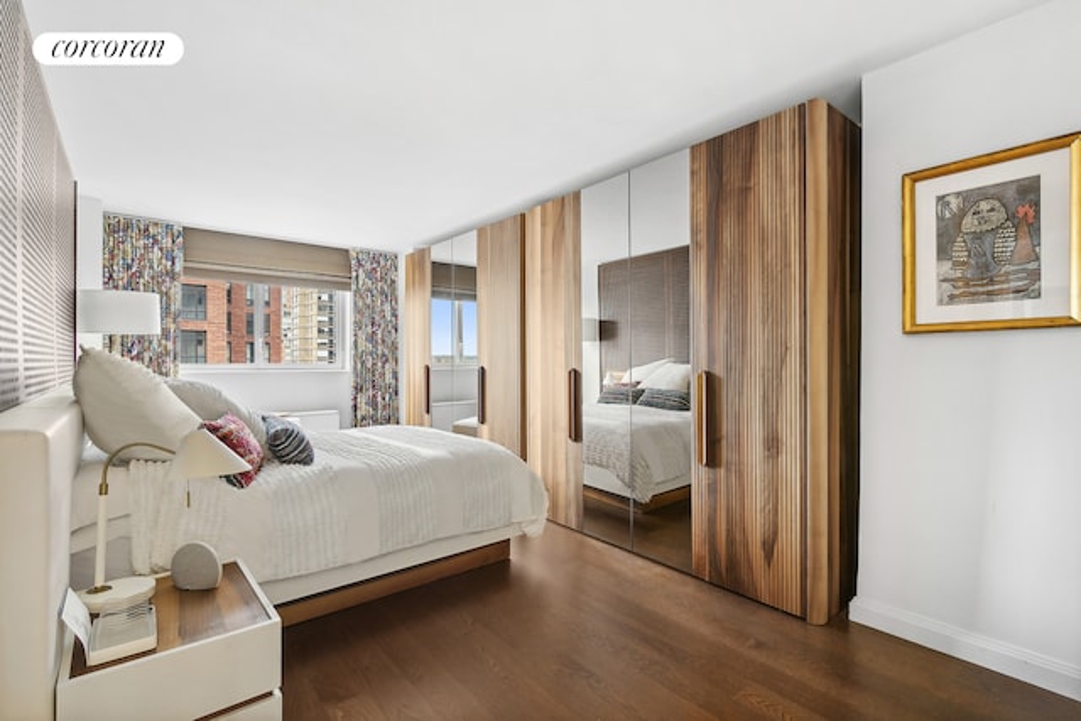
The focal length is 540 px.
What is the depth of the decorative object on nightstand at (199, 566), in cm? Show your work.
Endpoints: (170, 566), (222, 566)
Real size ≈ 16.8 cm
Size in the image = 222 - 170 = 52 px
Depth = focal length × real size / size in the image = 540 × 16.8 / 52 = 174.5 cm
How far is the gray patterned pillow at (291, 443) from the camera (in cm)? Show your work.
Endpoints: (267, 448), (314, 448)
Real size ≈ 22.8 cm
Size in the image = 314 - 267 = 47 px
Depth = focal length × real size / size in the image = 540 × 22.8 / 47 = 262.0 cm
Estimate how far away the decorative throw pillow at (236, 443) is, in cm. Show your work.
Endpoints: (221, 416), (251, 484)
Real size ≈ 32.3 cm
Size in the image = √((251 - 221)² + (484 - 416)²) = 74 px
Depth = focal length × real size / size in the image = 540 × 32.3 / 74 = 235.7 cm
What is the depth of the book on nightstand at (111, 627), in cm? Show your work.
Endpoints: (60, 619), (156, 619)
Real size ≈ 24.7 cm
Size in the image = 156 - 60 = 96 px
Depth = focal length × real size / size in the image = 540 × 24.7 / 96 = 138.9 cm
